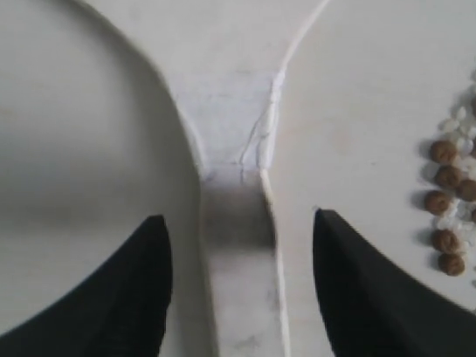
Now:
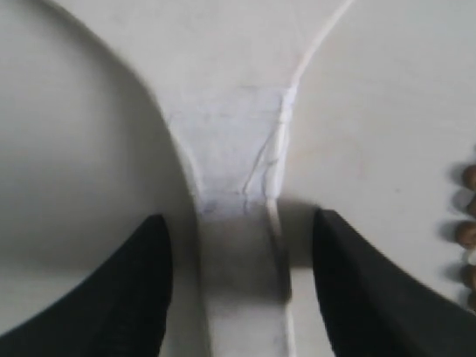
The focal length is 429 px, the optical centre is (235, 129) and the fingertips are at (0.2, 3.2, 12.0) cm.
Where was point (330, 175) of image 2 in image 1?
[314, 151]
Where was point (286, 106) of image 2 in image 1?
[275, 88]
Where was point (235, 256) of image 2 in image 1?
[233, 219]
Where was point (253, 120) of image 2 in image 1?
[248, 99]
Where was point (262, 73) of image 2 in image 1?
[255, 60]
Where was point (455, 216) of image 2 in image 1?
[424, 186]
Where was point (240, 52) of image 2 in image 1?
[236, 41]
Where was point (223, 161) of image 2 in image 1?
[222, 136]
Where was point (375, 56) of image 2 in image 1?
[351, 45]
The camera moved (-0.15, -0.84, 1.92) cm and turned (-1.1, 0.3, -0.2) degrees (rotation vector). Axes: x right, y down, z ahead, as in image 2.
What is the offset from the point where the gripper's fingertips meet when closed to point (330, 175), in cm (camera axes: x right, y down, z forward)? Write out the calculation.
In image 1: (314, 151)
Lens distortion: small
Corrected for the turn = (314, 151) rotated by (1.1, -0.3, 0.2) degrees = (312, 143)
Shift in y = 143 − 175 = -32 px
Pixels from centre = 143 − 129 = 14 px
Depth = (focal length × move down − pixels from centre × move ahead) ÷ shift = (429 × (-0.84) − 14 × 1.92) ÷ (-32) = (-360.36 − 26.88) ÷ (-32) = -387.24 ÷ (-32) = 12.1 cm
Right of the camera = (x − centre x) × depth ÷ focal length = (330 − 235) × 12.1 ÷ 429 = 2.7 cm
Down from the camera = (y − centre y) × depth ÷ focal length = (175 − 129) × 12.1 ÷ 429 = 1.3 cm
From the fingertips = (right, down, depth) − fingertips = (2.7, 1.3, 12.1) − (0.2, 3.2, 12.0) = (2.5, -1.9, 0.1) cm
If I closed now, would that point be between the fingertips? maybe
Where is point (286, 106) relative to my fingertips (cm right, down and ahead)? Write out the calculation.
In image 1: (275, 88)
Lens distortion: small
Corrected for the turn = (275, 88) rotated by (1.1, -0.3, 0.2) degrees = (273, 80)
Shift in y = 80 − 106 = -26 px
Pixels from centre = 80 − 129 = -49 px
Depth = (focal length × move down − pixels from centre × move ahead) ÷ shift = (429 × (-0.84) − (-49) × 1.92) ÷ (-26) = (-360.36 − (-94.08)) ÷ (-26) = -266.28 ÷ (-26) = 10.2 cm
Right of the camera = (x − centre x) × depth ÷ focal length = (286 − 235) × 10.2 ÷ 429 = 1.2 cm
Down from the camera = (y − centre y) × depth ÷ focal length = (106 − 129) × 10.2 ÷ 429 = -0.5 cm
From the fingertips = (right, down, depth) − fingertips = (1.2, -0.5, 10.2) − (0.2, 3.2, 12.0) = (1.0, -3.7, -1.8) cm
If I closed now, would that point be between the fingertips? no
